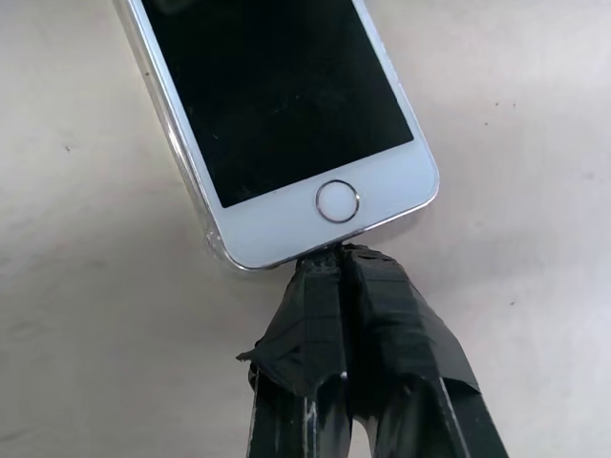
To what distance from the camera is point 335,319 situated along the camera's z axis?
2.53 inches

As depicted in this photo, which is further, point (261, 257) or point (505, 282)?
point (505, 282)

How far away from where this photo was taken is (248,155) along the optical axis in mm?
90

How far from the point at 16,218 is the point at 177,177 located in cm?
3.9

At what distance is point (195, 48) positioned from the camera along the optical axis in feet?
0.299

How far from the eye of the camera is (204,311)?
0.093m

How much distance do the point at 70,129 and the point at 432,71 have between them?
10.5 cm

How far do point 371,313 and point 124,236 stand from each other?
64 mm

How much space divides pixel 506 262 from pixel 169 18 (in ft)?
0.383

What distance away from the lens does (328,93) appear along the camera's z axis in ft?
0.318

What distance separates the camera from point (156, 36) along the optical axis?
0.089 meters

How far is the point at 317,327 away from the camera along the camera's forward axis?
0.205 feet

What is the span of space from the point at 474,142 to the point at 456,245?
3.4 centimetres

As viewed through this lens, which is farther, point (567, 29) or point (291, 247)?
point (567, 29)

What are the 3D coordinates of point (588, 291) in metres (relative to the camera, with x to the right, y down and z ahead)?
(0.094, 0.021, 0.122)

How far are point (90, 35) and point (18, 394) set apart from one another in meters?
0.088

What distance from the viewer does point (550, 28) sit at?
13.2 cm

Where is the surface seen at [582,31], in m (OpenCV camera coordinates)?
(0.103, -0.072, 0.136)

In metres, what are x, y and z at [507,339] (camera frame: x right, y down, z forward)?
(0.062, 0.034, 0.113)

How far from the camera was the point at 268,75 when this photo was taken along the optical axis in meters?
0.094

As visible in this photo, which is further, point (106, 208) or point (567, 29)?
point (567, 29)
